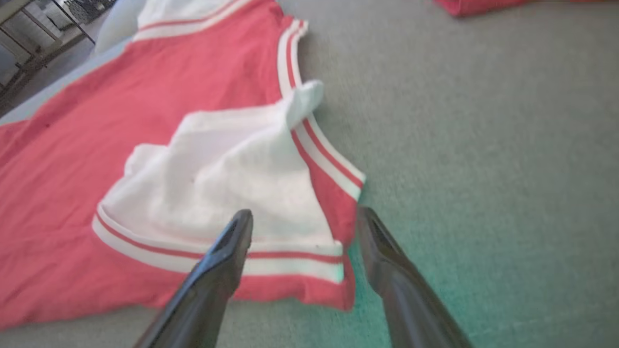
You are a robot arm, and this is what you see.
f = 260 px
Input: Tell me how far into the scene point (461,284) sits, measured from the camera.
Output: 10.6 centimetres
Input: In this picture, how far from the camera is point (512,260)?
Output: 10.4 centimetres
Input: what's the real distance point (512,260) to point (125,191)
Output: 19.5 centimetres
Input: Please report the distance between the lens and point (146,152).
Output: 16.4 centimetres
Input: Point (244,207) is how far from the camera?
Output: 12.7 centimetres
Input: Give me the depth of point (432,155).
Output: 13.2 centimetres
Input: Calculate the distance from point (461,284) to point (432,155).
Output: 6.1 centimetres
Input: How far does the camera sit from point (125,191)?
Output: 14.4 centimetres
